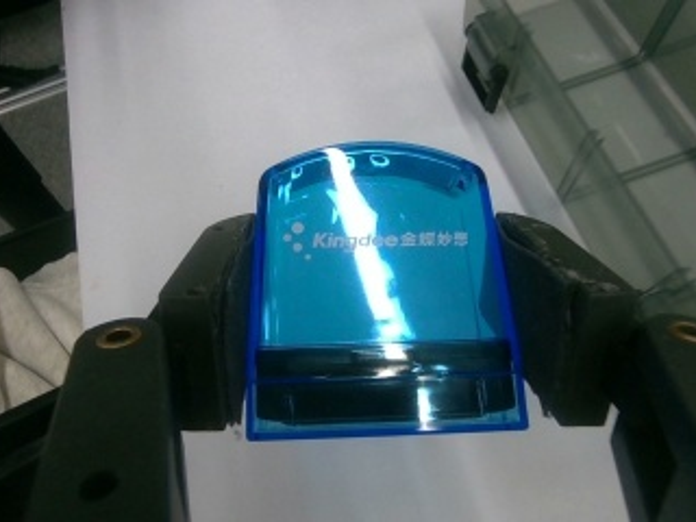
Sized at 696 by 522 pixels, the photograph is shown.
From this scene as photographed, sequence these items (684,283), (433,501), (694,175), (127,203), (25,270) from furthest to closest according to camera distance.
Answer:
(25,270) → (127,203) → (694,175) → (433,501) → (684,283)

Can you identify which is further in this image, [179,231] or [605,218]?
[179,231]

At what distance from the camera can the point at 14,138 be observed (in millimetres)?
1116

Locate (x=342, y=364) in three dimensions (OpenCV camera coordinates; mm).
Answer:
(-1, 19, 85)

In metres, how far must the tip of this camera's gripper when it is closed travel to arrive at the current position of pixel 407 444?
0.073

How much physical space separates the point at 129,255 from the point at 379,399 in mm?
158

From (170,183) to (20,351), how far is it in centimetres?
18.6

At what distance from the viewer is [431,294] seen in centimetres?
8.9

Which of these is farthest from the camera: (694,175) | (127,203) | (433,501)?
(127,203)

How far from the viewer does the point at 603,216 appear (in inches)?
6.02

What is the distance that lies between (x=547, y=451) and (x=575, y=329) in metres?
0.096

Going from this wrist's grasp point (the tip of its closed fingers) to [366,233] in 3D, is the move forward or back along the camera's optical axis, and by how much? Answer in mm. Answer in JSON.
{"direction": "back", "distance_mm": 21}

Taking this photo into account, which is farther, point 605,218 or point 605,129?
point 605,129

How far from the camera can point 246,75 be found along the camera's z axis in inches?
9.11

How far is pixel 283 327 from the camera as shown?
3.42 inches

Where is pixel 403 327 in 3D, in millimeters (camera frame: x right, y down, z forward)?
(10, 12, 87)

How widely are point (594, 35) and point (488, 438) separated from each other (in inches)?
7.03

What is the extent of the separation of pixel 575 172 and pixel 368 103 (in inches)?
3.77

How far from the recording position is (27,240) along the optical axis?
1.426 feet

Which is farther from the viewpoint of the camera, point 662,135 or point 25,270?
point 25,270

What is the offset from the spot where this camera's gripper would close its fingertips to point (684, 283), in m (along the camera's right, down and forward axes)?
(0.084, 0.000, 0.016)

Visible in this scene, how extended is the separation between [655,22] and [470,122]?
0.081 m

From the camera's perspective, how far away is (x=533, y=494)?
5.83 inches

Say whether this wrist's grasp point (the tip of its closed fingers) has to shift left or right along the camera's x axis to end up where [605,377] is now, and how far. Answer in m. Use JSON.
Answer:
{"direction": "right", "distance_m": 0.035}

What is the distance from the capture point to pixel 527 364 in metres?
0.089

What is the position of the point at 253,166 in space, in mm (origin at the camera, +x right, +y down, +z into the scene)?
(-42, -42, 210)

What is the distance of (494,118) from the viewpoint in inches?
7.95
